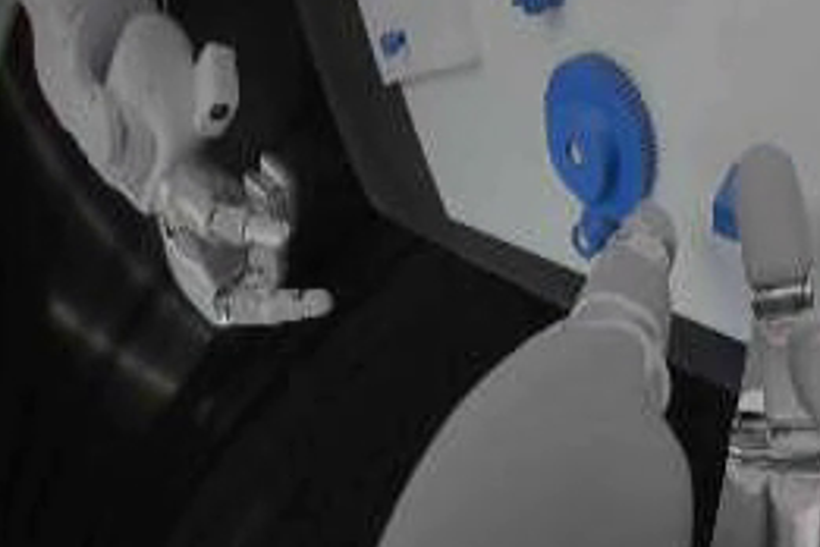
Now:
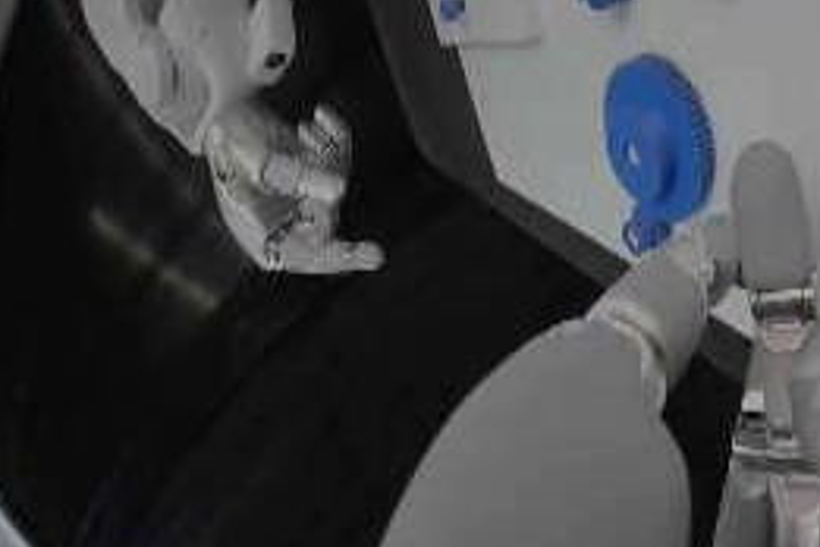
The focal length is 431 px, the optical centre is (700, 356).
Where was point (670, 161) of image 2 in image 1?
[613, 155]
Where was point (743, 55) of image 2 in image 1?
[673, 35]
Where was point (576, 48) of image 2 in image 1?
[515, 61]
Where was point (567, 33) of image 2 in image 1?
[505, 47]
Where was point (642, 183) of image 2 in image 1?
[587, 181]
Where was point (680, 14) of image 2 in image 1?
[611, 7]
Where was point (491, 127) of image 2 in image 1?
[438, 160]
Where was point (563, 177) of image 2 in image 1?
[511, 198]
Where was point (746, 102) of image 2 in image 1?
[680, 82]
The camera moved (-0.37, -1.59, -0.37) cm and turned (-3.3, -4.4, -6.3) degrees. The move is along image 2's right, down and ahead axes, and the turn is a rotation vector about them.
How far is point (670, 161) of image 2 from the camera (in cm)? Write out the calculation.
Same point in image 1: (613, 155)
Lens distortion: too large to triangulate
Depth by eye: about 17.3 cm
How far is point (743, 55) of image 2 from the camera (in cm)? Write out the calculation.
Same point in image 1: (673, 35)
Lens distortion: too large to triangulate
Depth by eye: about 13.9 cm
